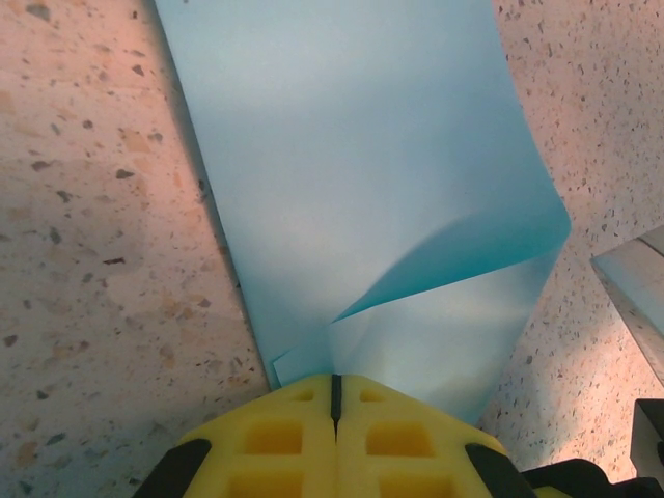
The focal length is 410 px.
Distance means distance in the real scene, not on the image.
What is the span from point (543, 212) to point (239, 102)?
11.2cm

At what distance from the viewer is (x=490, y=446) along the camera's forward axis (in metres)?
0.062

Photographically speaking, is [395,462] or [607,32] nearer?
[395,462]

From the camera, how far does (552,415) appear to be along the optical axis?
156 mm

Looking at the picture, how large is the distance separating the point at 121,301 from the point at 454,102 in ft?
0.319

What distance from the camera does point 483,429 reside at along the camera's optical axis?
132 millimetres

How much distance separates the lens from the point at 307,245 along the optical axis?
0.090 meters

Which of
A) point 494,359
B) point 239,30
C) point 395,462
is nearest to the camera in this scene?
point 395,462

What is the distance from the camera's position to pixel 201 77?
0.076 m

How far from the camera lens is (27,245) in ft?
0.206

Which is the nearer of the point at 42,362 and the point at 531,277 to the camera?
the point at 42,362

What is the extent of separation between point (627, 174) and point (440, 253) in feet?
0.415

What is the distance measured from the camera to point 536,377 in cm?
14.8

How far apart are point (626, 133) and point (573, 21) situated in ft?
0.198

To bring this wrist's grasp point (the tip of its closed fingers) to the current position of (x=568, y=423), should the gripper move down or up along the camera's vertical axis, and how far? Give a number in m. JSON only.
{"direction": "down", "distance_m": 0.038}

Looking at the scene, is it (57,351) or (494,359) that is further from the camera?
(494,359)

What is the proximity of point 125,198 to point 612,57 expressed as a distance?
7.57 inches

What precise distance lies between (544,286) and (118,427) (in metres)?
0.139

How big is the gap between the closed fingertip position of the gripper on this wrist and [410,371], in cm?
2.6

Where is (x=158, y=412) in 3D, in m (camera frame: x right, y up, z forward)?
(-0.033, -0.031, 0.075)

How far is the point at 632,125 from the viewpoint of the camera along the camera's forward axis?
17.9 centimetres

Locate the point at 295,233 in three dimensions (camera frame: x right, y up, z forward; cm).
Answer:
(-0.8, 0.3, 8.8)

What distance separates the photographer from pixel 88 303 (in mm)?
68

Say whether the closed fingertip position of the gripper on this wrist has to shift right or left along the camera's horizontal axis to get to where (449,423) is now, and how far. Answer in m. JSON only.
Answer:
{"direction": "right", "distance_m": 0.019}

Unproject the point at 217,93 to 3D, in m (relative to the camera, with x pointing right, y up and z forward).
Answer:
(-0.022, 0.030, 0.078)

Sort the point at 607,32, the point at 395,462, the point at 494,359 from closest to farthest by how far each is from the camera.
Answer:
the point at 395,462 → the point at 494,359 → the point at 607,32

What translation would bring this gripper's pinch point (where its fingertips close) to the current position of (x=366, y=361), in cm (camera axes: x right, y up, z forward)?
(0.7, 0.6, 0.8)
